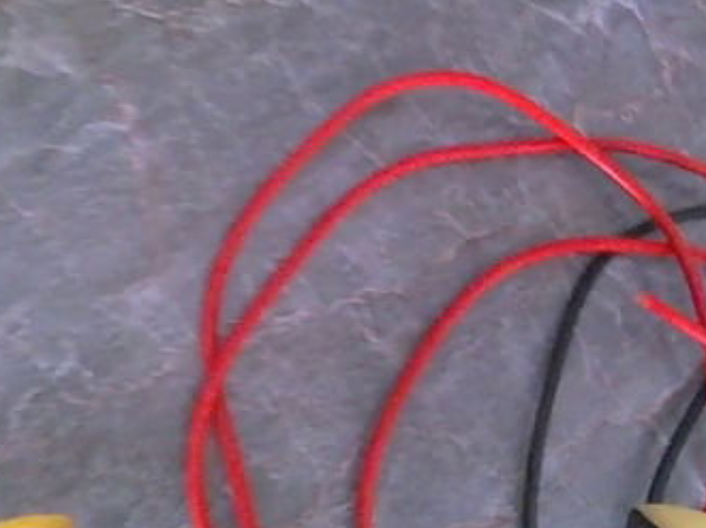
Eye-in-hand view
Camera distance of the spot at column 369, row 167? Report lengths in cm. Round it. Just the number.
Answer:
19
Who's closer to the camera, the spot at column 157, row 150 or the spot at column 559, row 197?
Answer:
spot at column 157, row 150
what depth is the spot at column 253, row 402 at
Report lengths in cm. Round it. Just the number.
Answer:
17
